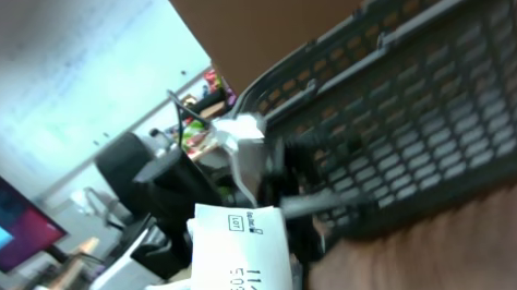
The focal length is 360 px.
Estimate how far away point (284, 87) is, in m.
0.73
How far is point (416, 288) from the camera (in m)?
0.47
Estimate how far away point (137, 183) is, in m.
0.38
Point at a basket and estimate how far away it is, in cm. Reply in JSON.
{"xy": [407, 84], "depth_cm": 43.8}
